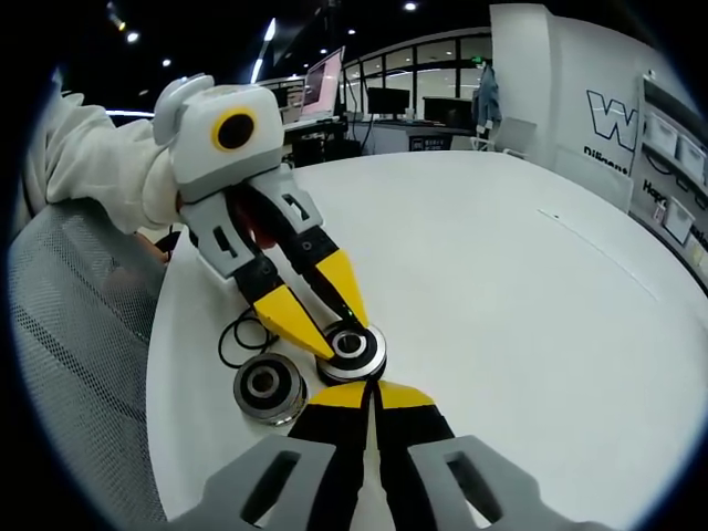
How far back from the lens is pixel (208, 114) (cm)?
It's roughly 7.6 centimetres from the lens.
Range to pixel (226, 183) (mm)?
Around 115 millimetres.
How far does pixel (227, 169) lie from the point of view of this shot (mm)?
Close to 104 millimetres.
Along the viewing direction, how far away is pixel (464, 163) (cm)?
56.7 centimetres from the camera.
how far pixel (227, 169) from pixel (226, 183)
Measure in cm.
About 1.3 centimetres apart.
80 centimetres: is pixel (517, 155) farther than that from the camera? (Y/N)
Y
